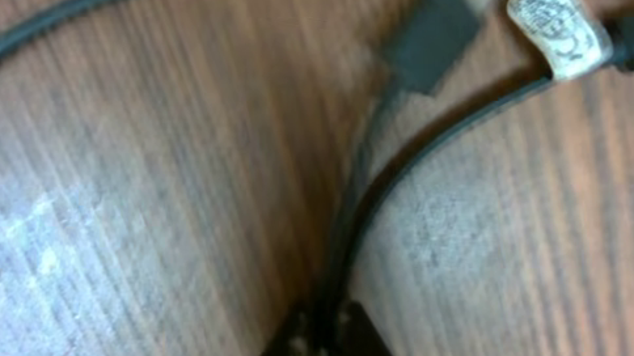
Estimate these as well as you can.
what depth is the point at [480, 55] at
Report lengths in centimetres.
Answer: 8.5
what depth is the point at [473, 114] at
Report lengths in centimetres.
Answer: 8.7
what depth is the point at [463, 325] at
Report lengths in centimetres.
Answer: 10.0
what depth is the point at [245, 333] at
Report lengths in centimetres.
Answer: 9.6
what depth is the point at [536, 305] at
Report lengths in centimetres.
Answer: 10.0
